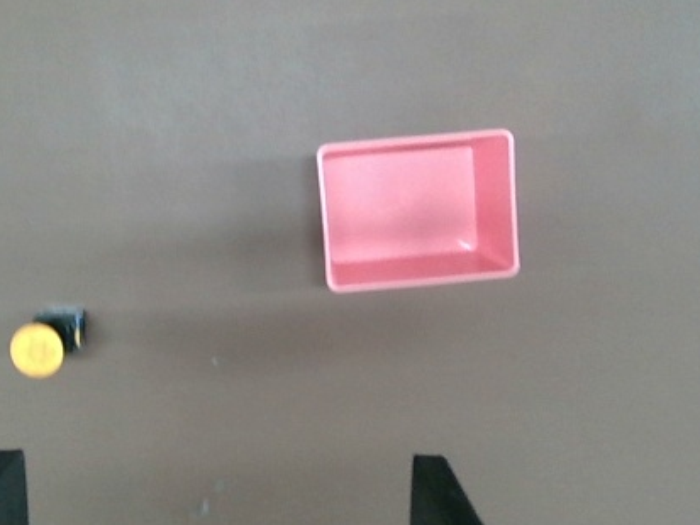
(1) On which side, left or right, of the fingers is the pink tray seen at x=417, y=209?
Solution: right
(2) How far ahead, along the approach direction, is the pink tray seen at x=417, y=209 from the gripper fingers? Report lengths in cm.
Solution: 39.1 cm
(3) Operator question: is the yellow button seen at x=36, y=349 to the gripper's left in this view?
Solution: yes
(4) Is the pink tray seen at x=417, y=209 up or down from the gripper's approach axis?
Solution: up
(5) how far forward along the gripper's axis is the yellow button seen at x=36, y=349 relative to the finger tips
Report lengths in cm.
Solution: 31.7 cm
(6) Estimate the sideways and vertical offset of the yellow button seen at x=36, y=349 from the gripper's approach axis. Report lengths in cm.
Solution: 15.8 cm left / 6.4 cm down
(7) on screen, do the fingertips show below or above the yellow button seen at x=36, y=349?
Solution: below
